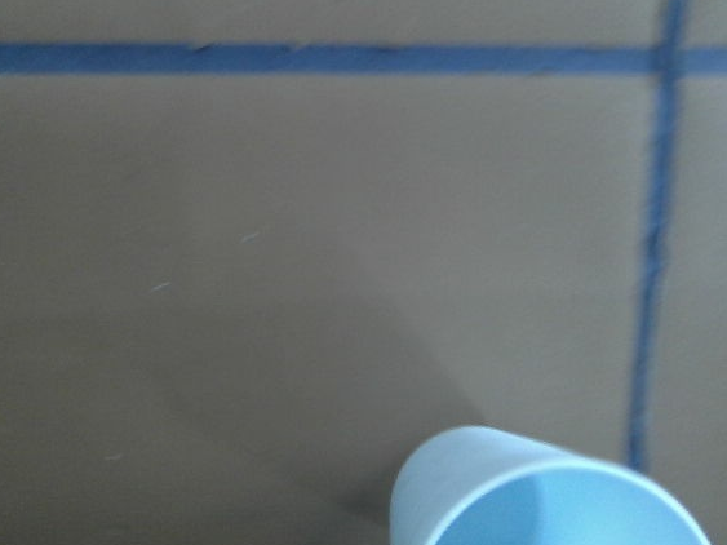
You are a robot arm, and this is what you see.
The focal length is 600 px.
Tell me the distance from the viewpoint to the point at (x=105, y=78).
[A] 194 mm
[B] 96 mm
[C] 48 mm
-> [A]
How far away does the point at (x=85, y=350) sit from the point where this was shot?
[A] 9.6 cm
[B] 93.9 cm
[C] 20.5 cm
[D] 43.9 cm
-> [C]
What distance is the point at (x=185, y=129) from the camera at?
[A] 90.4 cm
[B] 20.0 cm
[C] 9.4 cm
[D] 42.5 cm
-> [B]
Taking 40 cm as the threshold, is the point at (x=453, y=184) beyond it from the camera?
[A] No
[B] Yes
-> [A]
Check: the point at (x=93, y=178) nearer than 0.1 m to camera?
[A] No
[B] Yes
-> [A]
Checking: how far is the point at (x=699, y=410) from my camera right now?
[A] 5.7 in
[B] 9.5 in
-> [B]
